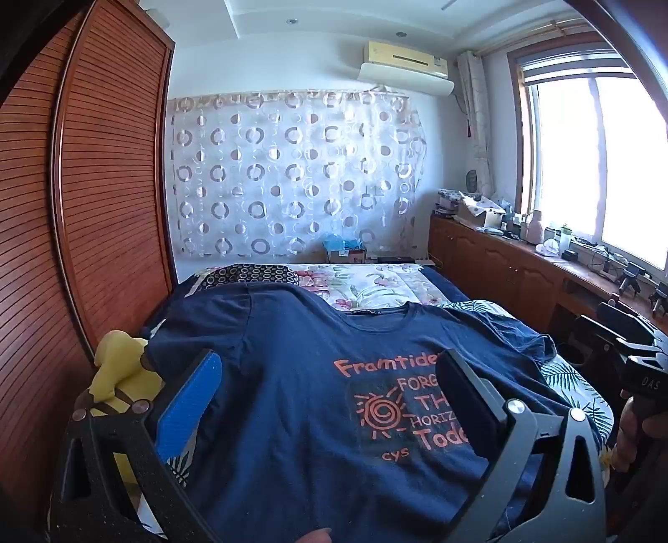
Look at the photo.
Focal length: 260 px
Operator: Estimate the distance that separates the point at [269, 222] and the yellow garment @ [121, 376]. I need it in m. A rough figure will do. Digits only.
Robot: 1.8
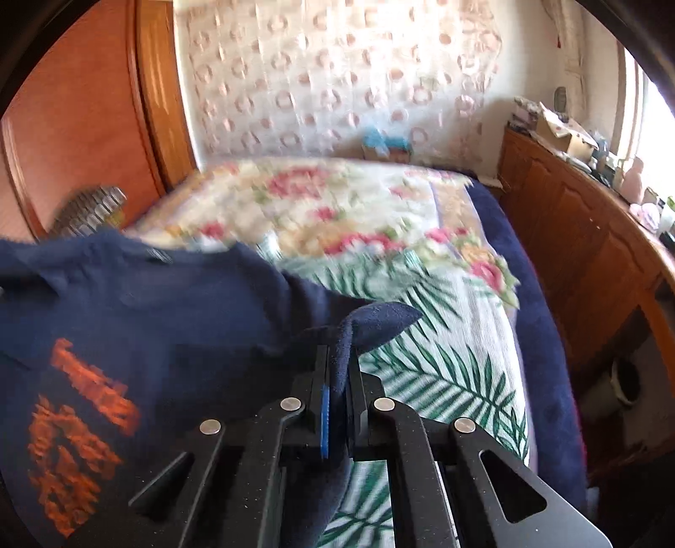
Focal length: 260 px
Operator: Estimate the distance that separates the t-shirt @ [147, 320] and the point at [477, 89]. I need it in m. A rough figure will do. Digits only.
Robot: 1.9
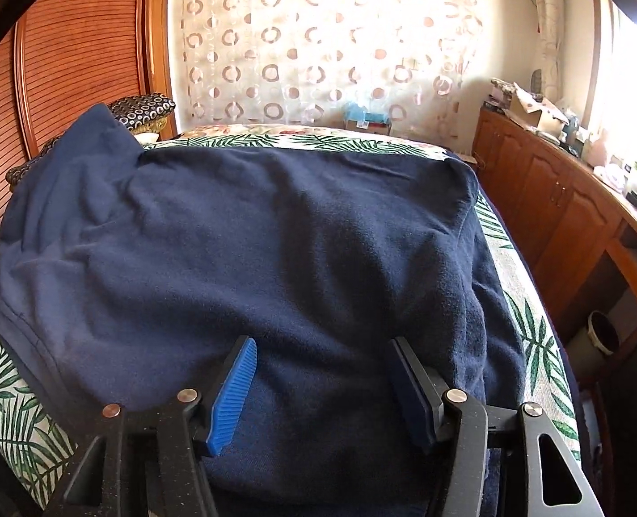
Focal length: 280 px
Operator: Estimate the distance that separates the garment @ [279, 254] and the curtain @ [315, 48]. I need it in m. A rough figure will do. Digits only.
Robot: 1.9
